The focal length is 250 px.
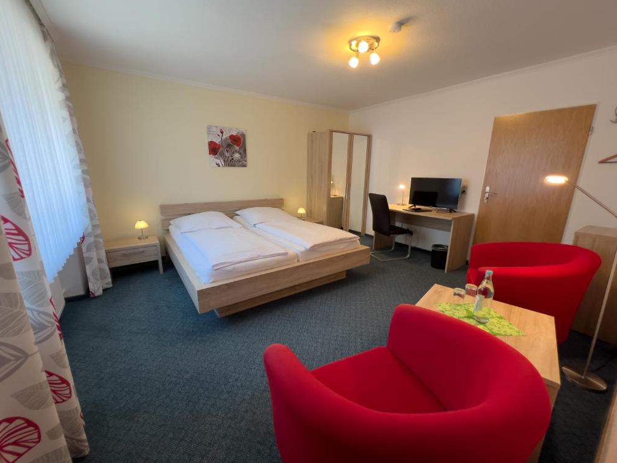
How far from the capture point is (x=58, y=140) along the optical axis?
2082 millimetres

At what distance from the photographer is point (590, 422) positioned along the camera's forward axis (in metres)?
1.34

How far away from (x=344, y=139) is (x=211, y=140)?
2.16 metres

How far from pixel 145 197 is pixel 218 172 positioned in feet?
3.25

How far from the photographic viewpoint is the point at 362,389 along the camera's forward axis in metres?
1.00

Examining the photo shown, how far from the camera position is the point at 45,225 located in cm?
158

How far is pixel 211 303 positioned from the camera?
1907mm

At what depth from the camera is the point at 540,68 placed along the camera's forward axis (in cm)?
263

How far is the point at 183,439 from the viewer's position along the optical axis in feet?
4.04

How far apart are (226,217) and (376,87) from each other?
2.70 metres

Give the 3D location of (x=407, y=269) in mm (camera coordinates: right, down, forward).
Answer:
(1332, 508, 3356)

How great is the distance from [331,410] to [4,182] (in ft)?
4.08

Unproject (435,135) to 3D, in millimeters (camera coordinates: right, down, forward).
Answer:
(1857, -1399, 3626)

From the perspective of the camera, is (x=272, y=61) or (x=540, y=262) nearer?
(x=540, y=262)

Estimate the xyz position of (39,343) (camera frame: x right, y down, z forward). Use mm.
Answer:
(-1048, 434, 965)

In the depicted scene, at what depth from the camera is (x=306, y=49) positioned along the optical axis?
2.33 metres

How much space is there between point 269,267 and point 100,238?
1.81 m

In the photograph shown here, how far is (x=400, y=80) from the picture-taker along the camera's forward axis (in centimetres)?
311

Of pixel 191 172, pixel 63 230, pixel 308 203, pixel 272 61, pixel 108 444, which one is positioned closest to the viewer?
pixel 108 444

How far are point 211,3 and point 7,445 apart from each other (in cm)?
248

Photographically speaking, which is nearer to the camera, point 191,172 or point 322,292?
point 322,292

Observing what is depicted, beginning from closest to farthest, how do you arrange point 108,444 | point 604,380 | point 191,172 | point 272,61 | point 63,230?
point 108,444 → point 604,380 → point 63,230 → point 272,61 → point 191,172
